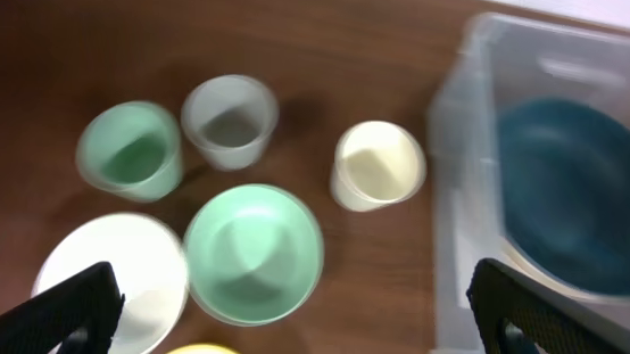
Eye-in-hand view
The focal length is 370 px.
Is 45 centimetres more than the distance from the fingertips to the grey cup at x=231, y=105? Reply YES or NO.
YES
How far to go forward till I'm level with the green bowl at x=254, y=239? Tell me briefly.
About 22.5 centimetres along the axis.
Quick check: fingertips to the green cup at x=130, y=155, along the approach axis, how far? Tell me briefly.
Approximately 26.6 centimetres.
How far left or right of the fingertips is the green cup at x=130, y=155? Reply in plain English.
Roughly 17.3 centimetres to the left for the green cup at x=130, y=155.
distance left right from fingers to the green bowl? Tell me briefly.
I'd say 4.5 centimetres to the left.
